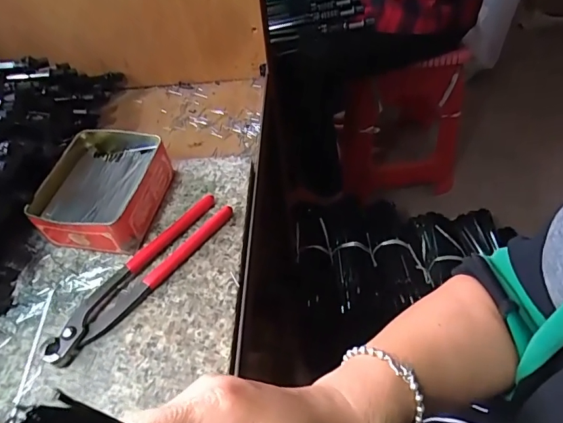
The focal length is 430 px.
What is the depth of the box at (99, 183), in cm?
43.0
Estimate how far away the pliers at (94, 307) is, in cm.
38.8
